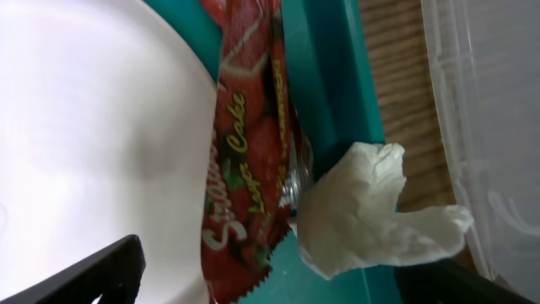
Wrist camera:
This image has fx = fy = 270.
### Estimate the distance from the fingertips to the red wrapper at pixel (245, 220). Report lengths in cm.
1.8

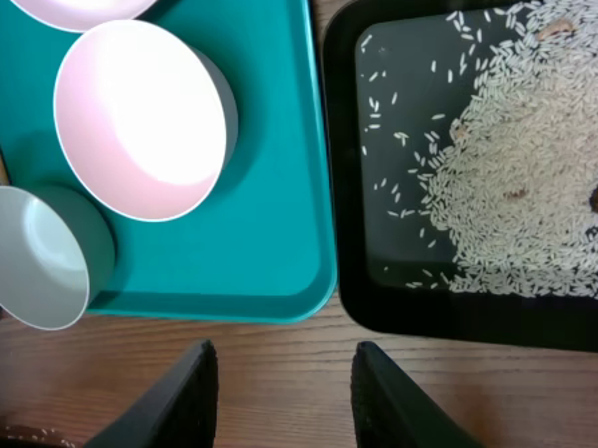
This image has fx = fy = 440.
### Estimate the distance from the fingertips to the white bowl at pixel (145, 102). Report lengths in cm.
24.5

